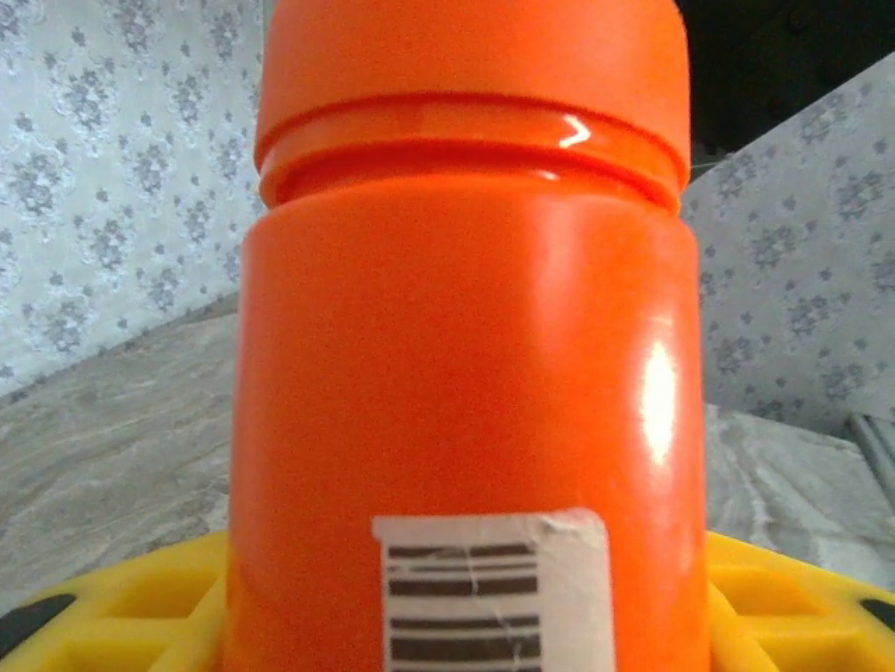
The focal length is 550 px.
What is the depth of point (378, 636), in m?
0.047
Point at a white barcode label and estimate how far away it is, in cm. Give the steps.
Location: (485, 594)
Edges: (383, 598), (609, 590)
Size in pixels = √((609 − 383)² + (598 − 590)²) = 226 px
Actual size ≈ 2.0 cm
Distance = focal length × actual size ÷ size in pixels = 550 × 2.0 ÷ 226 = 4.9 cm
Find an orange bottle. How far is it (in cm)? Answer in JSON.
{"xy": [467, 441], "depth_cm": 4.7}
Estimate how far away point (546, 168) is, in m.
0.052
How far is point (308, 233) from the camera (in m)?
0.051
